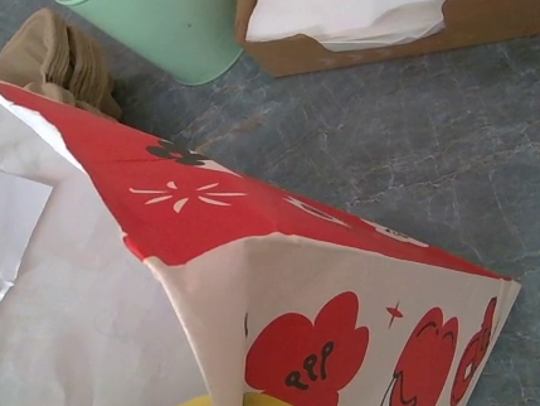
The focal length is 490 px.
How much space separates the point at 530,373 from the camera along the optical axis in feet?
0.893

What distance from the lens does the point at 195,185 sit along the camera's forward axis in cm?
10.4

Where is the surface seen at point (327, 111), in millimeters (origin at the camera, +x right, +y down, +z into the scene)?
(43, -68, 379)

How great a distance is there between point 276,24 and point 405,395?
0.906ft

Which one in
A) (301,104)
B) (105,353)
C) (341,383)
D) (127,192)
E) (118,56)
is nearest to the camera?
(127,192)

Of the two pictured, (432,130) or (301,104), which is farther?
(301,104)

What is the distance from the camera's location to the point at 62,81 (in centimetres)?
41.8

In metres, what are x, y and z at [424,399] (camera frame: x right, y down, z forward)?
(0.058, 0.074, 0.184)

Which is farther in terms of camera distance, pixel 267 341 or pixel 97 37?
pixel 97 37

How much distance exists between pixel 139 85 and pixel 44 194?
354 millimetres

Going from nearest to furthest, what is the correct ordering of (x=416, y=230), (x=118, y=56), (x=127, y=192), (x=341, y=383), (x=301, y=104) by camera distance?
(x=127, y=192), (x=341, y=383), (x=416, y=230), (x=301, y=104), (x=118, y=56)

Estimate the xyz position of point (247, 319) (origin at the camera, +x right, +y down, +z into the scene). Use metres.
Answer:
(-0.004, 0.021, 0.089)

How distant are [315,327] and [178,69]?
1.203 ft

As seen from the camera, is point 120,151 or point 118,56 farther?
point 118,56

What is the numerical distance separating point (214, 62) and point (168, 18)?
0.210ft

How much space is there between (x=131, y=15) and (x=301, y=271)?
323mm

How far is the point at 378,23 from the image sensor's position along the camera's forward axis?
32.3 cm

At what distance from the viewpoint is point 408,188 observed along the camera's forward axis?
1.091ft

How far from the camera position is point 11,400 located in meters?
0.184

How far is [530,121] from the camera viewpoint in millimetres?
306

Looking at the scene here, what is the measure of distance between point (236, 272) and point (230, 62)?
0.382 meters

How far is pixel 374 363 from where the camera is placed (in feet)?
0.453

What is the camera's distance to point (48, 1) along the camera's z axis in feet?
2.097
